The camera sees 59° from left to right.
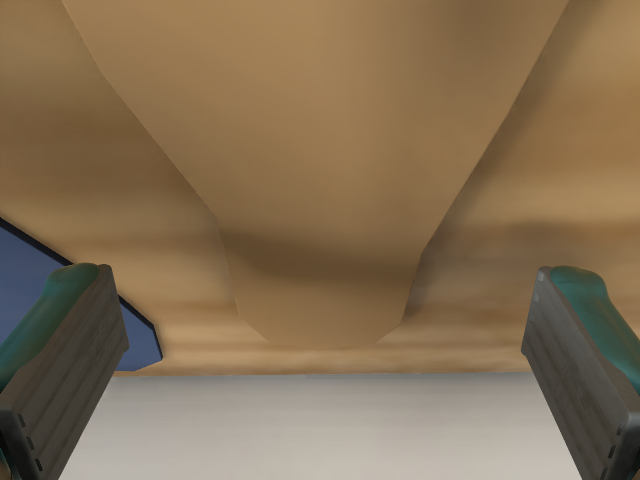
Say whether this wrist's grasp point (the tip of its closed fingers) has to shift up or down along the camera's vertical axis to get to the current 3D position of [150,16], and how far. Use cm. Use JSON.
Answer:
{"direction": "up", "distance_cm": 5.3}

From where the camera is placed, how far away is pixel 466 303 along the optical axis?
0.716 ft

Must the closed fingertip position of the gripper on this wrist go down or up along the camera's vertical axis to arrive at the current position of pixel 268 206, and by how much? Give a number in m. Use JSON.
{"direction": "up", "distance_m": 0.024}

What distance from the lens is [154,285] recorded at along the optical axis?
20.9 cm

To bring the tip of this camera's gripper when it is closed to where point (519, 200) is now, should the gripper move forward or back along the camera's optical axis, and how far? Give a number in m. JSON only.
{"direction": "forward", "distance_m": 0.021}

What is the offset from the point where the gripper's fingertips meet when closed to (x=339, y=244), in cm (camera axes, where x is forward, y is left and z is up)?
(2.6, -0.5, 1.4)

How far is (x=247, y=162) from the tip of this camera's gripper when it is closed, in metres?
0.038

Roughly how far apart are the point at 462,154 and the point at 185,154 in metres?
0.062

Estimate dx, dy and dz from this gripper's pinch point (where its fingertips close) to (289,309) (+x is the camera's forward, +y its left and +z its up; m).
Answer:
(0.068, 0.012, -0.009)

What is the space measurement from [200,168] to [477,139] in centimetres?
6.3

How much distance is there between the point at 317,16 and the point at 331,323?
13.8 cm

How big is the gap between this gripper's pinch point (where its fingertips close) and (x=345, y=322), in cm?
8.0

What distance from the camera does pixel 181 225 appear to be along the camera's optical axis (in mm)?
172

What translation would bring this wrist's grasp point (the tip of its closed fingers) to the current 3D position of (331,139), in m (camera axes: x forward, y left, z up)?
(-0.013, -0.002, 0.037)

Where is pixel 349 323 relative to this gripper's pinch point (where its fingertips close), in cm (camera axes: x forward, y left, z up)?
(7.9, -1.0, -1.6)

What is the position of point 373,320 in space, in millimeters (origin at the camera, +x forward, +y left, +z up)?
(211, -20, -30)

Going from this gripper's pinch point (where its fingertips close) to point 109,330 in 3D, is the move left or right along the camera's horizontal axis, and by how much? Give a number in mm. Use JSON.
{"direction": "left", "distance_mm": 49}

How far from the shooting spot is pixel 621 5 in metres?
0.102

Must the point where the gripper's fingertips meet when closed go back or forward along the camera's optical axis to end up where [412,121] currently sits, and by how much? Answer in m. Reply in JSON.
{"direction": "back", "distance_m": 0.019}

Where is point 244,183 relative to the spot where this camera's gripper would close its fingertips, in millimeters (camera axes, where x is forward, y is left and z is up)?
(1, 19, 29)
